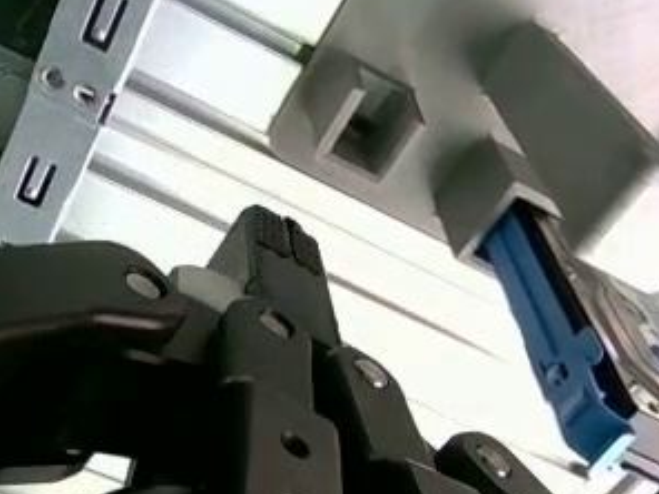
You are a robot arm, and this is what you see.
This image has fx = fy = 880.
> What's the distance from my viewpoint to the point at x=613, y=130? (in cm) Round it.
Approximately 25cm.
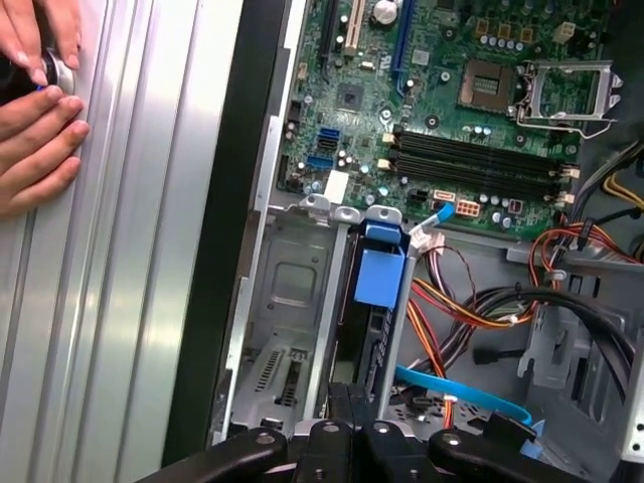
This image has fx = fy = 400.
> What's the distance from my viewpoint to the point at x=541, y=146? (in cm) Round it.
Approximately 33cm.
